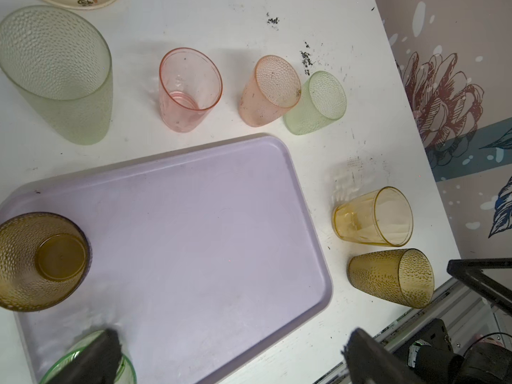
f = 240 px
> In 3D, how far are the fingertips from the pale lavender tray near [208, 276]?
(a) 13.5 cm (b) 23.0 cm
(b) 23.0 cm
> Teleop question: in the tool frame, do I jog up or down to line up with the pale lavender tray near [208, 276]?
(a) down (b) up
(a) down
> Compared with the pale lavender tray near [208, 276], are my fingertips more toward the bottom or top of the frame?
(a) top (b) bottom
(b) bottom
